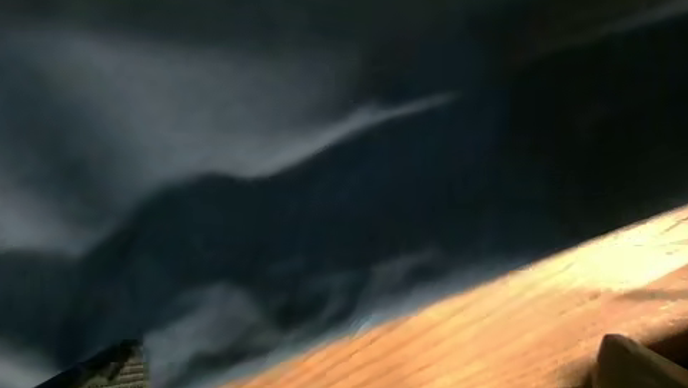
[request] Tell me the distance from the viewpoint to the point at (x=242, y=153).
[reply] 11.0 cm
[request] Which one is deeper in the image, the point at (x=519, y=110) or the point at (x=269, y=212)?
[reply] the point at (x=269, y=212)
[request] Which one is less deep in the scene, the point at (x=142, y=252) or the point at (x=601, y=202)?
[reply] the point at (x=601, y=202)
[request] Distance from camera: which is greater, the point at (x=203, y=277) or the point at (x=528, y=212)?
[reply] the point at (x=203, y=277)
[request] Estimate the true distance between the point at (x=142, y=252) and the point at (x=269, y=212).
[reply] 4.1 cm
